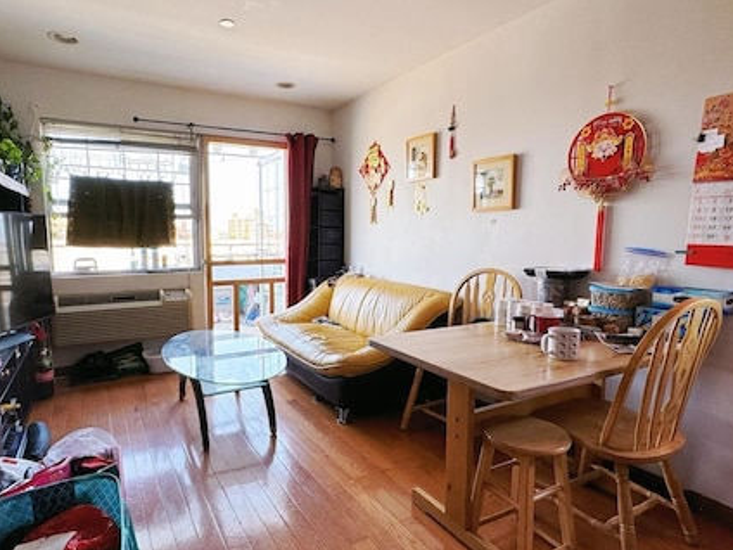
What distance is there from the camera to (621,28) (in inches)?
85.3

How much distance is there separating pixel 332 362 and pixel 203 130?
2.54 m

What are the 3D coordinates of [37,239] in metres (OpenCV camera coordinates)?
(-2.13, -0.23, 2.74)

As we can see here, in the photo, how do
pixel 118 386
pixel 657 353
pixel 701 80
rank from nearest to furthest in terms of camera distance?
pixel 657 353 < pixel 701 80 < pixel 118 386

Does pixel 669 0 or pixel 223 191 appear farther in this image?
pixel 223 191

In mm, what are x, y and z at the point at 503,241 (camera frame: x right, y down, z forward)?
(850, -208, 2829)

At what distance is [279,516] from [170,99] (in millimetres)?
3460

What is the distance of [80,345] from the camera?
3.51 metres

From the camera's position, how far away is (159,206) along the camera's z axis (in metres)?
3.83

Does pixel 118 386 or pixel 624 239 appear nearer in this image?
pixel 624 239

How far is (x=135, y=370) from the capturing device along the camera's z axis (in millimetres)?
3579

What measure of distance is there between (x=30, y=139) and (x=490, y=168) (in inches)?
135

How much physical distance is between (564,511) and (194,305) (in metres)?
3.33

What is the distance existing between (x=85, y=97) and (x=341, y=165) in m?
2.28

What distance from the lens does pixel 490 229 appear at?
292 cm

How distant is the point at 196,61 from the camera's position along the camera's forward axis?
3199 mm

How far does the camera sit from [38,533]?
1151mm

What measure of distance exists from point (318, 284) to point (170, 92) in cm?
219

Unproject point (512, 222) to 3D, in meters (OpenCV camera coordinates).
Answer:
(0.88, -0.32, 2.76)

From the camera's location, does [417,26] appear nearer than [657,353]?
No

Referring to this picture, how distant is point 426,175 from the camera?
11.1ft

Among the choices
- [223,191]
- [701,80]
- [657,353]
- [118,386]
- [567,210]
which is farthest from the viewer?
[223,191]

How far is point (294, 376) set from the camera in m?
3.33
